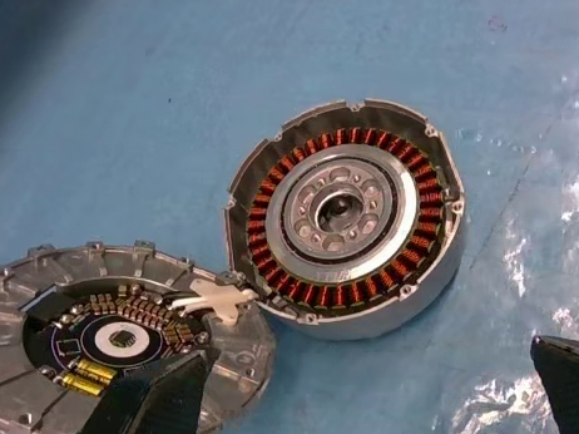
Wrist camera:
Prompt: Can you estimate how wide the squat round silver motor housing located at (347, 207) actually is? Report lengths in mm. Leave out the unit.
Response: 84

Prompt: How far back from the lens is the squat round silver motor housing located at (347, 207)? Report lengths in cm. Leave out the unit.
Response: 18.0

